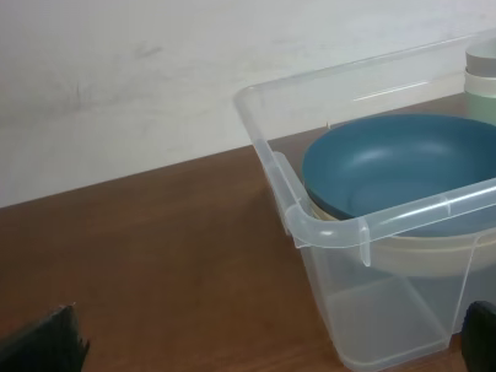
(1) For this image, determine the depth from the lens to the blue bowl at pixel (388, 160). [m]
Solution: 0.419 meters
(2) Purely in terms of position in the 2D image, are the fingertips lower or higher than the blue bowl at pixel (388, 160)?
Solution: Lower
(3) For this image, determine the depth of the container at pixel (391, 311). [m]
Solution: 0.235 meters
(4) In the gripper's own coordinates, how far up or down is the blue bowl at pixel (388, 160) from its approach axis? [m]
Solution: Down: 0.090 meters
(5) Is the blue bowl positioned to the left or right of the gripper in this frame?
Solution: Right
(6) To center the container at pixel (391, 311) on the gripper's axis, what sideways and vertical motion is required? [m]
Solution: Right: 0.069 meters and down: 0.099 meters
